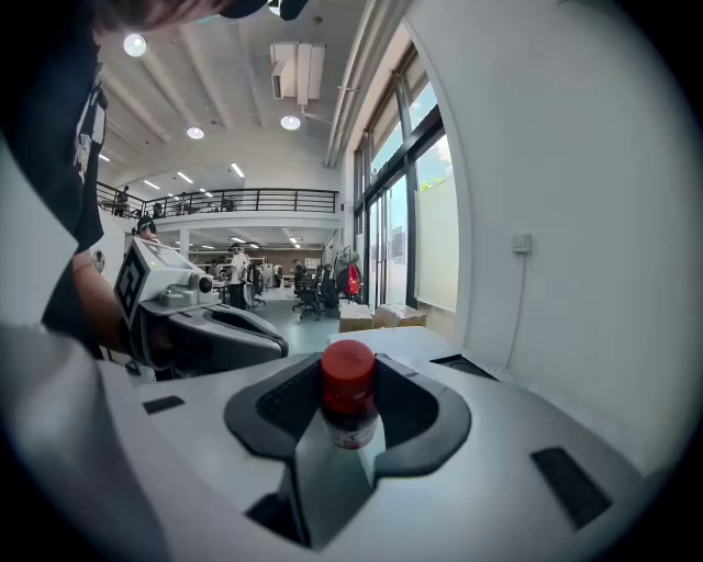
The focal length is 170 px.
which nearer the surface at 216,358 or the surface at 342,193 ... The surface at 216,358.
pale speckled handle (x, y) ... Not in the image.
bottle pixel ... 348,394
